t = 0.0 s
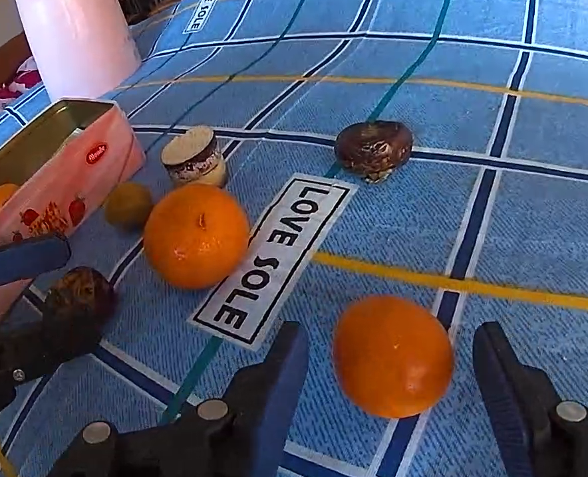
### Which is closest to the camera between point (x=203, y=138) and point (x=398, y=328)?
point (x=398, y=328)

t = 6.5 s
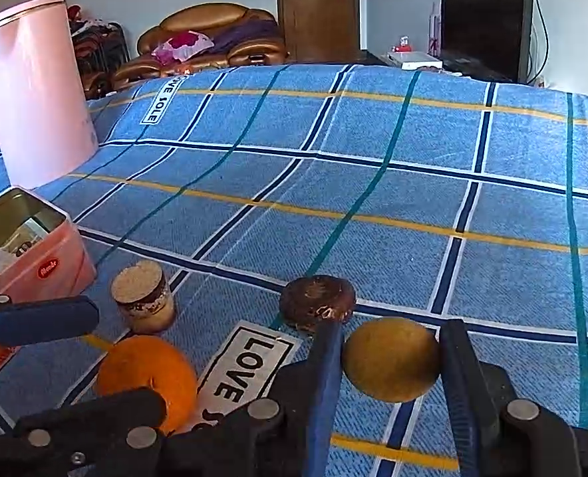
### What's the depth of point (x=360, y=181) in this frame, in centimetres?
32.6 centimetres

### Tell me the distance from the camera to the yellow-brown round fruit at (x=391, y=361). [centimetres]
10.8 centimetres

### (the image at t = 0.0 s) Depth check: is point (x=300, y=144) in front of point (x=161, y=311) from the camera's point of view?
no

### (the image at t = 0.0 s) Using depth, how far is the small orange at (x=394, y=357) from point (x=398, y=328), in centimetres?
0.8 centimetres

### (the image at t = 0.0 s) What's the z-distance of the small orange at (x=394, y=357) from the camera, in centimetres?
10.1 centimetres

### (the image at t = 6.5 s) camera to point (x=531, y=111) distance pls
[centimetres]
31.2 centimetres

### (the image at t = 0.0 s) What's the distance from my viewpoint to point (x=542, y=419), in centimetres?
6.3 centimetres

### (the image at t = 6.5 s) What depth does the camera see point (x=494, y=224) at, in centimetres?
25.4 centimetres

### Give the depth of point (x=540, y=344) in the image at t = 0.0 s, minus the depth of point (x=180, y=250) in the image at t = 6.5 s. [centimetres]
-16.7 centimetres

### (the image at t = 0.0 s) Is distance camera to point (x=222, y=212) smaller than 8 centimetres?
no

